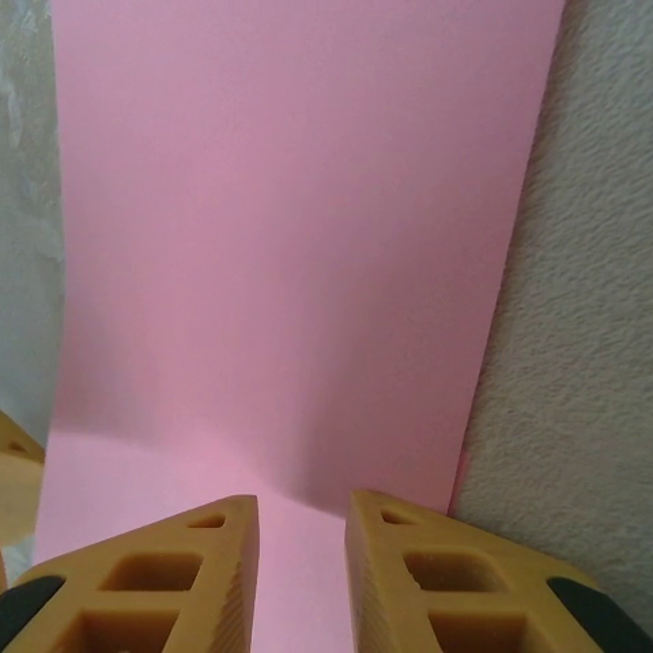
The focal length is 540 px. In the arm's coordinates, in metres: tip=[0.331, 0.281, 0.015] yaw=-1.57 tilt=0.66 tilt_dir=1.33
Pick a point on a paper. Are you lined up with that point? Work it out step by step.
Paper: pixel (280, 231)
Spot straight below the gripper: (323, 502)
Gap right in the picture ≈ -0.008 m
Gap up in the picture ≈ 0.049 m
Picture right, in the arm's axes = (cos(yaw), sin(yaw)) = (cos(-1.57), sin(-1.57)) = (0.001, -1.000)
Picture up, in the arm's axes = (-sin(yaw), cos(yaw)) = (1.000, 0.001)
Move = gap right × picture right + gap up × picture up = -0.008 × (0.001, -1.000) + 0.049 × (1.000, 0.001) = (0.049, 0.008) m
Goal = tip + move = (0.331, 0.281) + (0.049, 0.008) = (0.380, 0.289) m
Length of the move = √(0.049² + 0.008²) = 0.050 m
Lined up (within 0.02 m)? 0.050 ≥ 0.02, so no
